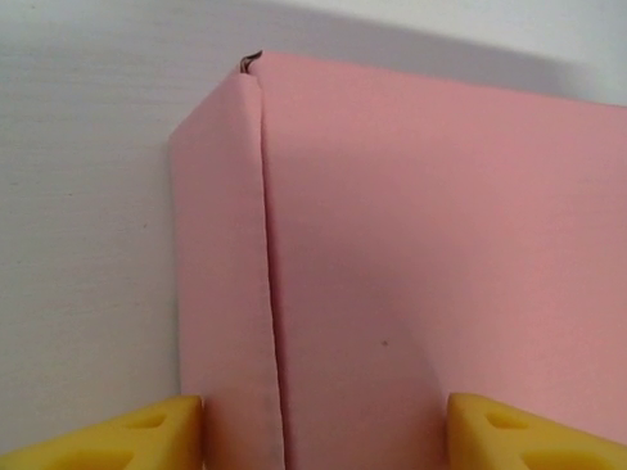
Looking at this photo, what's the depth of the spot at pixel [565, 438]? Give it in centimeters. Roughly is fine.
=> 7
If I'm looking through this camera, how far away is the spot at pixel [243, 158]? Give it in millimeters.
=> 81
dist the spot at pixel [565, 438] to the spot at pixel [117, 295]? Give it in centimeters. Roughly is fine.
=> 9
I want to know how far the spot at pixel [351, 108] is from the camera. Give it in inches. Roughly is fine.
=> 4
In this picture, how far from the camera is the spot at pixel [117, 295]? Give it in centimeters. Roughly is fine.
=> 11
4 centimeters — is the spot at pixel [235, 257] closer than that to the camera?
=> No
